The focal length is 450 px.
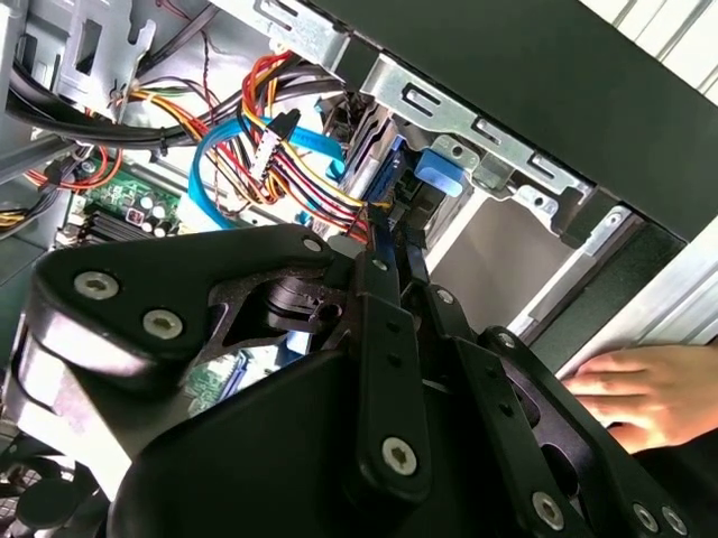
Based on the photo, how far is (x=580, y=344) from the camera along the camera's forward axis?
174 millimetres

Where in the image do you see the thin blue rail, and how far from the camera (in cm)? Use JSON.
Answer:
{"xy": [387, 184], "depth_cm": 16.6}

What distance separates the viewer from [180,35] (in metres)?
0.265

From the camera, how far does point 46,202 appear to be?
0.303 metres

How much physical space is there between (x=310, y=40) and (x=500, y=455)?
0.381ft

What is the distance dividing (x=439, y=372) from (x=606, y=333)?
35.9 centimetres

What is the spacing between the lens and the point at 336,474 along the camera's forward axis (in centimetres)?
6.6

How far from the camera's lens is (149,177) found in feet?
1.031

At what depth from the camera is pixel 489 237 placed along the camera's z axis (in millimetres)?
275

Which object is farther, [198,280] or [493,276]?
[493,276]

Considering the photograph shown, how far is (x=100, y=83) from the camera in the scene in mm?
234

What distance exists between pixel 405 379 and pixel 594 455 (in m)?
0.043

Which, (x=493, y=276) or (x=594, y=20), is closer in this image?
(x=594, y=20)

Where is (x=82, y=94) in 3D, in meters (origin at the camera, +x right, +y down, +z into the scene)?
(-0.148, -0.093, 0.236)

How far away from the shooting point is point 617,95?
0.130m

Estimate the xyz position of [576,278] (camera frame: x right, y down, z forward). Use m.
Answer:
(0.082, 0.004, 0.165)

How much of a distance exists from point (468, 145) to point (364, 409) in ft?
0.366

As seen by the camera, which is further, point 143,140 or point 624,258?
point 143,140
